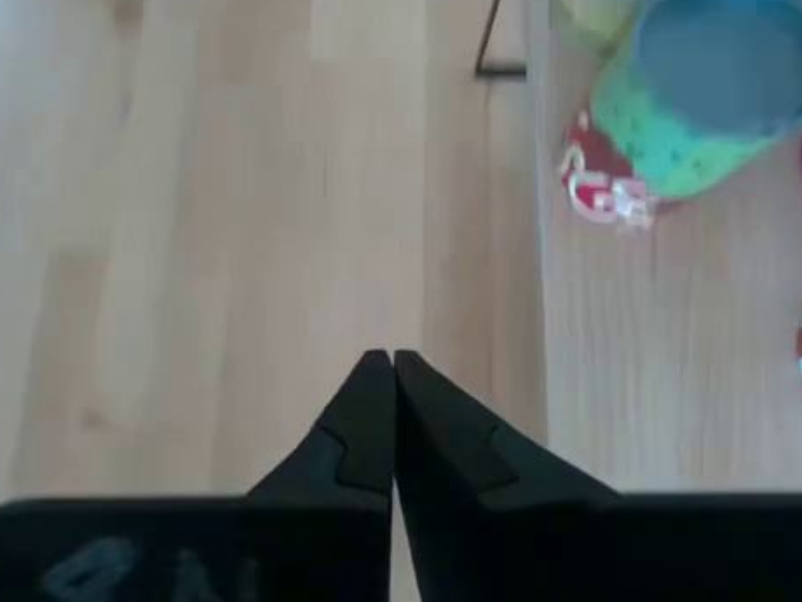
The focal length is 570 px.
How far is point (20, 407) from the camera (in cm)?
40.1
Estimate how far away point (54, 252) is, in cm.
42.8
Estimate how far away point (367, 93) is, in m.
0.443
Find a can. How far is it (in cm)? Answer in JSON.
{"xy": [719, 72], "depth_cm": 18.6}
